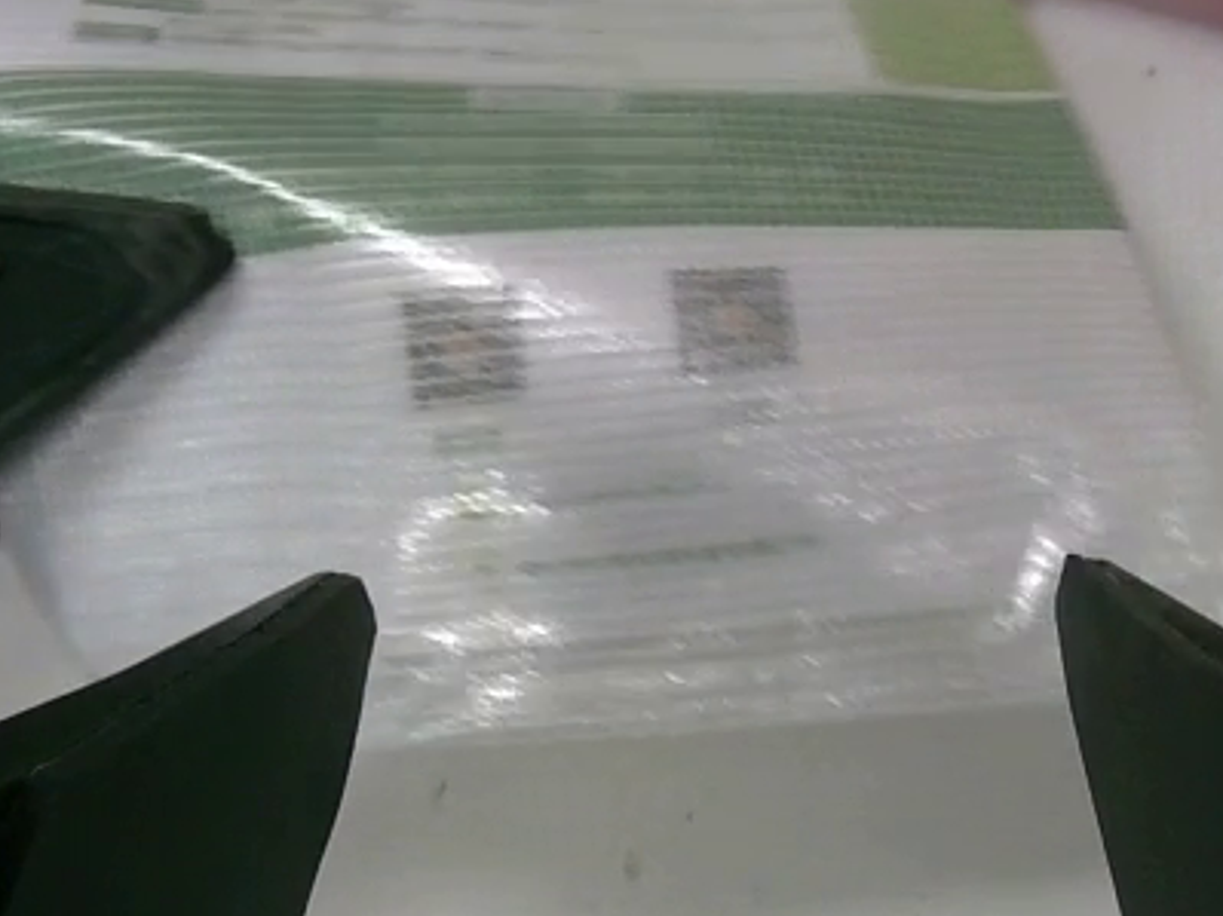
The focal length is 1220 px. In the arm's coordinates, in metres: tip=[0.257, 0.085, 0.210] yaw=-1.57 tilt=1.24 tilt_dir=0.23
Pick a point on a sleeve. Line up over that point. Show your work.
Sleeve: pixel (565, 274)
Going straight down, the gripper lands at: (1003, 658)
Error right in the image: about -0.047 m
Error up in the image: about 0.063 m
Image right, in the arm's axes = (cos(yaw), sin(yaw)) = (cos(-1.57), sin(-1.57)) = (0.001, -1.000)
Image up, in the arm's axes = (-sin(yaw), cos(yaw)) = (1.000, 0.001)
Move = error right * image right + error up * image up = -0.047 * (0.001, -1.000) + 0.063 * (1.000, 0.001) = (0.063, 0.047) m
Target = tip + move = (0.257, 0.085) + (0.063, 0.047) = (0.320, 0.132) m
Length of the move = sqrt(0.063^2 + 0.047^2) = 0.079 m
Lined up already (within 0.02 m)? 0.079 >= 0.02, so no
